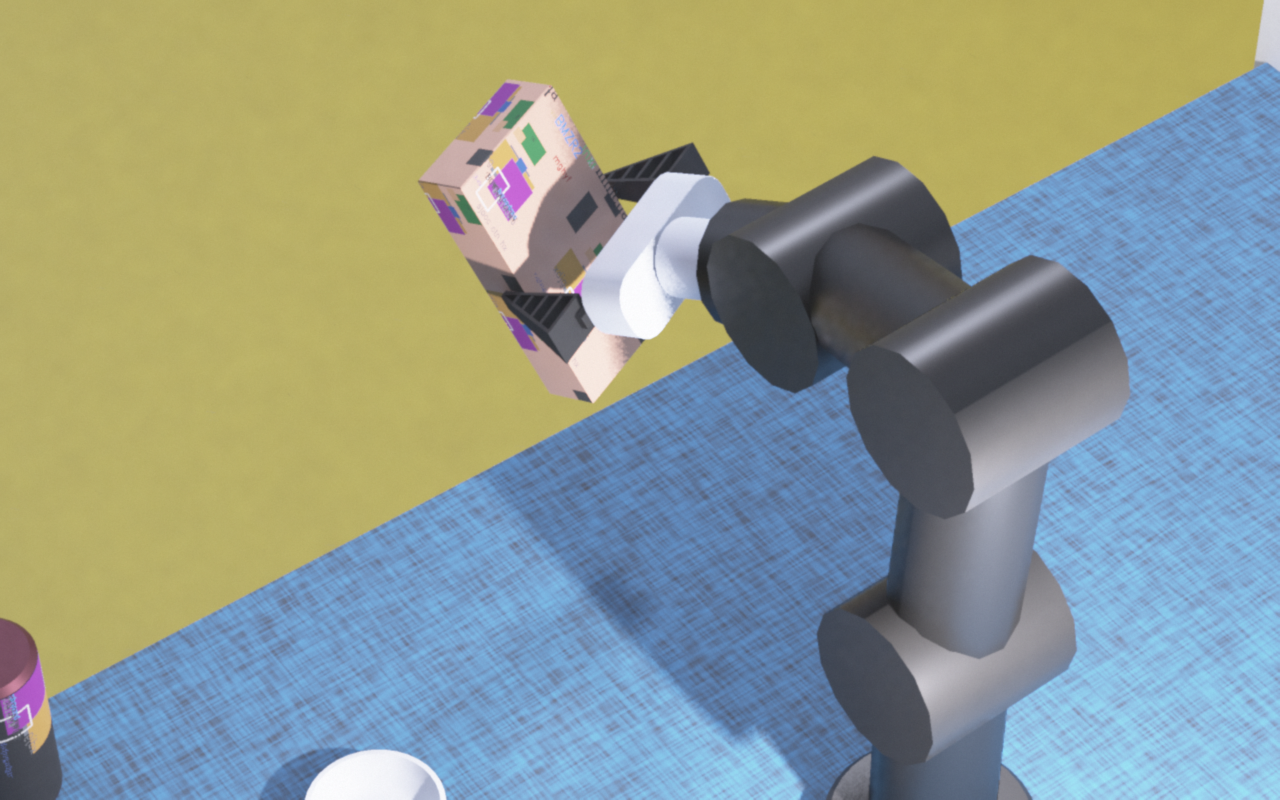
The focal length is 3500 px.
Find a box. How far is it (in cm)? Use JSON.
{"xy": [532, 221], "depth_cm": 204.7}
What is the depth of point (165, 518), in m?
3.195
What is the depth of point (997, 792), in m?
1.996
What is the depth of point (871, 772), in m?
1.991
